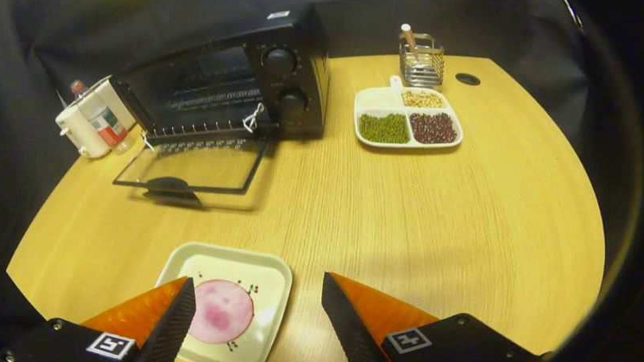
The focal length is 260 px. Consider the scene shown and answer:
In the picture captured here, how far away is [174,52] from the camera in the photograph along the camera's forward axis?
0.850 feet

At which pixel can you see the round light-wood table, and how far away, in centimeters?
(419, 225), 25.4 centimeters

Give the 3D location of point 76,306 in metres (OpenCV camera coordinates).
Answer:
(-0.330, 0.221, 0.193)

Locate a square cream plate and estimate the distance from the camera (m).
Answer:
[264, 277], 0.236 m

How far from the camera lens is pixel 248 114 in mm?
352

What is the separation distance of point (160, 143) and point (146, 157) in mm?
37

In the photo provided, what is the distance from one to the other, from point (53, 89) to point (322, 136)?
1.086 m

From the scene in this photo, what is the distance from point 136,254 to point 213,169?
0.569ft

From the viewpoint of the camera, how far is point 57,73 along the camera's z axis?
0.484 meters

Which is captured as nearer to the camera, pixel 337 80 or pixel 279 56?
pixel 279 56

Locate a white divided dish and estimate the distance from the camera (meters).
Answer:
[407, 122], 0.348 meters

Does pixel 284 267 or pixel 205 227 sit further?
pixel 205 227

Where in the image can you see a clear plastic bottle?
(110,126)

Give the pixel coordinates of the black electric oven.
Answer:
[252, 86]

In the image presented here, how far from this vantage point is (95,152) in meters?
0.430

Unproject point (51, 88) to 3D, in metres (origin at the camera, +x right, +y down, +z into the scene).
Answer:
(-1.027, -0.432, 0.502)

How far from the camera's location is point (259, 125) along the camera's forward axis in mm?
340

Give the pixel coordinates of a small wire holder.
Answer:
[422, 64]

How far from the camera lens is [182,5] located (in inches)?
16.72

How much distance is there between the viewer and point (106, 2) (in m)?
0.356

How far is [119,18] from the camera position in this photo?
0.417 metres

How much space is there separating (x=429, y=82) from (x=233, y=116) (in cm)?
34.5

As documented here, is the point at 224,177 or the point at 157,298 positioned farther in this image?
the point at 224,177
